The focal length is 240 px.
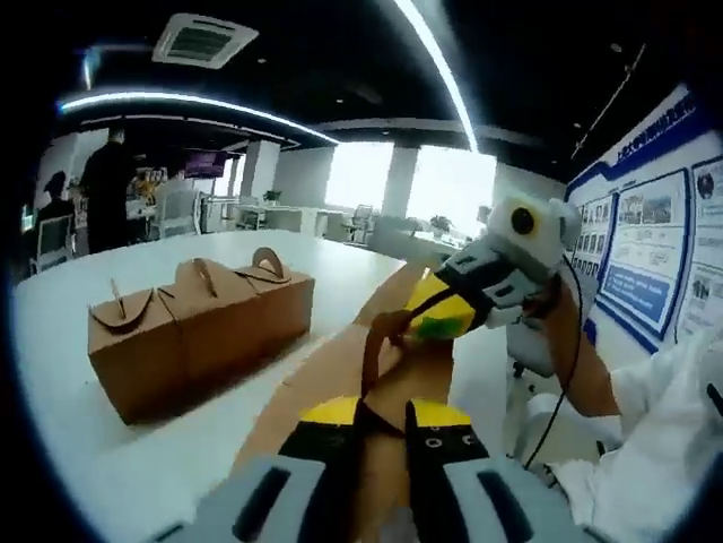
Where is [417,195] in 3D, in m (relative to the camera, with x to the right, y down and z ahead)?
(0.732, -1.812, 4.258)

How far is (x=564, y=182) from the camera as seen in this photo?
303.0cm

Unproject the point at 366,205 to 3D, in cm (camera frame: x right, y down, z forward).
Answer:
(-25.9, -176.8, 475.3)

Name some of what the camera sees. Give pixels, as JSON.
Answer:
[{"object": "white table", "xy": [67, 329]}]

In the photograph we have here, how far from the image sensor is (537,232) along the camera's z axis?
0.16 meters

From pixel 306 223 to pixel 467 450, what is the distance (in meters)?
4.05

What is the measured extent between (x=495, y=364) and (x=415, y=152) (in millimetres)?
4752

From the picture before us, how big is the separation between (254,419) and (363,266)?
621mm

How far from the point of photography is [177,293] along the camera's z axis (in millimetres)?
161

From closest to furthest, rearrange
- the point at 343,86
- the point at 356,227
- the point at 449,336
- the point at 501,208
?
the point at 449,336 → the point at 501,208 → the point at 343,86 → the point at 356,227

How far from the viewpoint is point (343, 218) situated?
487.7 cm

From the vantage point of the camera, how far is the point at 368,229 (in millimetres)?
4740

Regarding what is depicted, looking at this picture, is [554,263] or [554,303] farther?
[554,303]

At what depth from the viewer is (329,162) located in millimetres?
4826

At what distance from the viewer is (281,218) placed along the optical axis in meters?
3.74

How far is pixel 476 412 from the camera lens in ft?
0.77

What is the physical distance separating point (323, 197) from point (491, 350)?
538.0cm

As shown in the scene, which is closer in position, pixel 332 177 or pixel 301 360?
pixel 301 360
